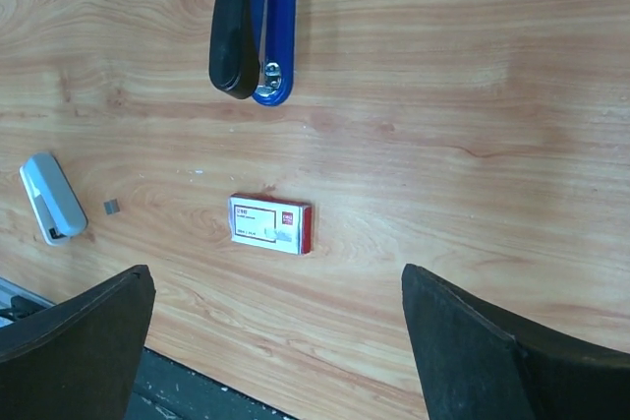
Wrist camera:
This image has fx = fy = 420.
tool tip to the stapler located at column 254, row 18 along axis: 19.1 centimeters
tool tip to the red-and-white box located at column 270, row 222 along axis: 13.3 centimeters
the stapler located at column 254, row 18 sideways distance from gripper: left 0.9 centimeters
